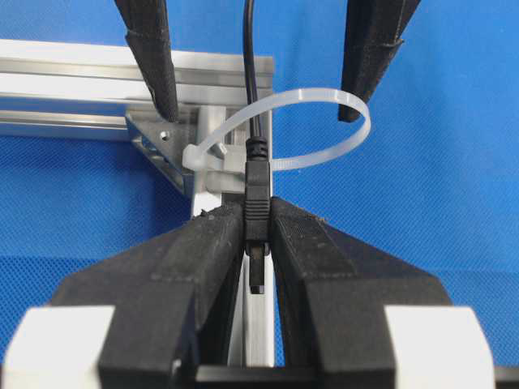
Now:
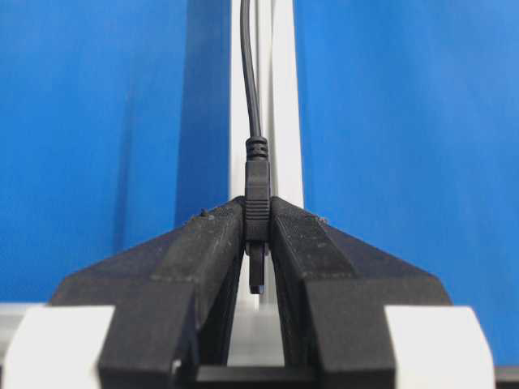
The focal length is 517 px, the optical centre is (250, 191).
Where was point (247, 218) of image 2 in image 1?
moved
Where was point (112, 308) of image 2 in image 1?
on the gripper
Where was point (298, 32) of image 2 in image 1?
out of view
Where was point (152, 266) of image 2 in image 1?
on the gripper
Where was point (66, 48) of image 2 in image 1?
out of view
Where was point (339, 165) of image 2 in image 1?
out of view
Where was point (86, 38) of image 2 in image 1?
out of view
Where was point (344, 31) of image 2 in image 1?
out of view
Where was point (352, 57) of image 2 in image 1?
out of view
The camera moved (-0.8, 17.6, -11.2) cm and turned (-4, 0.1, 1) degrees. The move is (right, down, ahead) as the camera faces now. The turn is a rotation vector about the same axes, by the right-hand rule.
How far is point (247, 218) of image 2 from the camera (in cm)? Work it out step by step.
In image 1: it moved, so can't triangulate
Depth by eye ≈ 14.7 cm
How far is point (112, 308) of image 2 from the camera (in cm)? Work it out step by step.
In image 1: it moves with the camera, so can't triangulate
Depth by eye ≈ 6.8 cm
